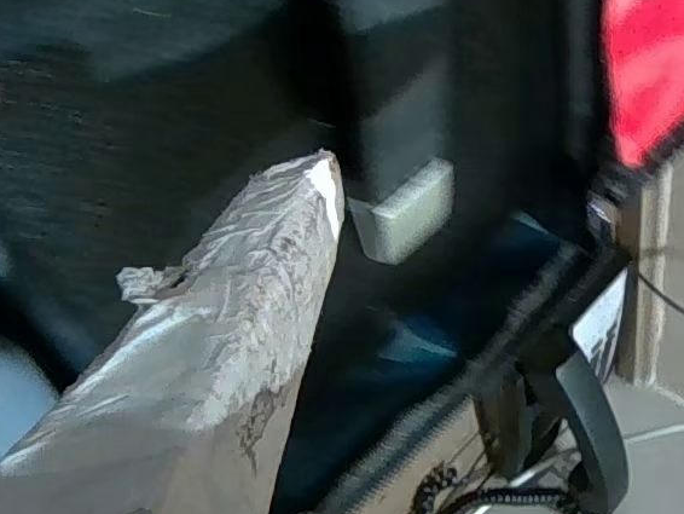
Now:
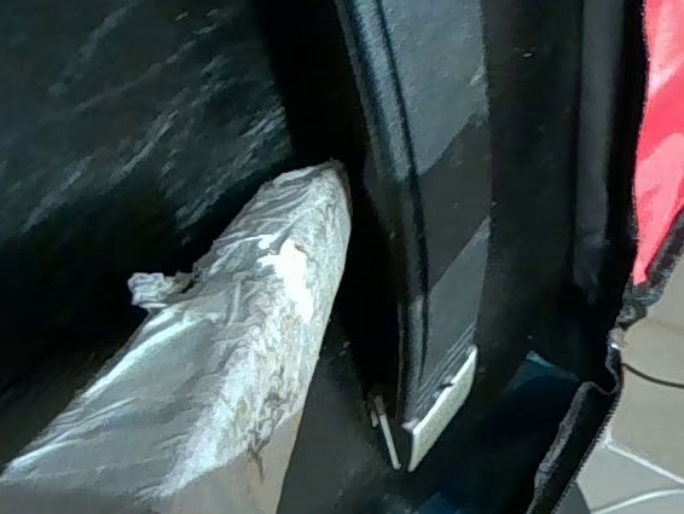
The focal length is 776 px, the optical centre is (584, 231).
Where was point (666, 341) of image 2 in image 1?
out of view
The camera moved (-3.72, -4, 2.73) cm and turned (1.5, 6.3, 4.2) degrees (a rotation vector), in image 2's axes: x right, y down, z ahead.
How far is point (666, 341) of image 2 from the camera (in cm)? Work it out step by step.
Same point in image 1: out of view, so can't triangulate
Depth ≈ 63.0 cm
